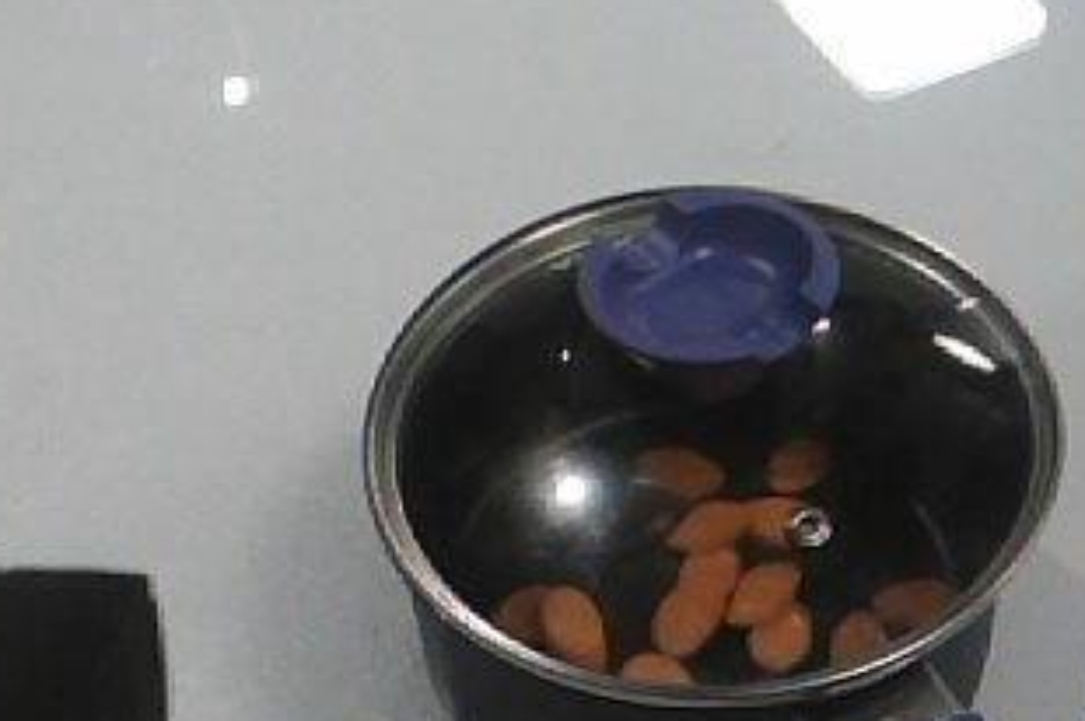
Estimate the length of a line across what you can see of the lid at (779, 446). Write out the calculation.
True size ≈ 16.7 cm
Endpoints: (369, 446), (1058, 446)
Size in pixels = 1058 − 369 = 689 px
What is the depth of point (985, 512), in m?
0.425
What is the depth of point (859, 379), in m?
0.465
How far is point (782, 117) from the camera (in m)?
0.641
